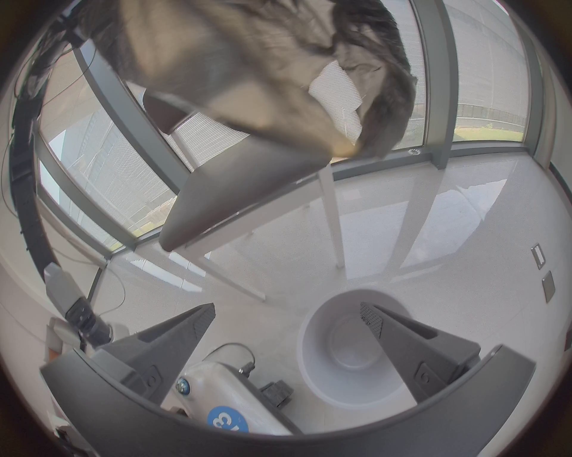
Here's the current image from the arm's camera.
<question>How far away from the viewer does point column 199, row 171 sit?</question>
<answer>16.9 inches</answer>
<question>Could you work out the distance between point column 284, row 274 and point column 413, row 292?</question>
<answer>18.5 inches</answer>
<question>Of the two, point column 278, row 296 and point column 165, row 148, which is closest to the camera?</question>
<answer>point column 278, row 296</answer>
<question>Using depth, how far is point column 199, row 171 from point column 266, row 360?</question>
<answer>25.8 inches</answer>
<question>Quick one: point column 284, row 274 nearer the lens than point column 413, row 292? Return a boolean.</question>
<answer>false</answer>
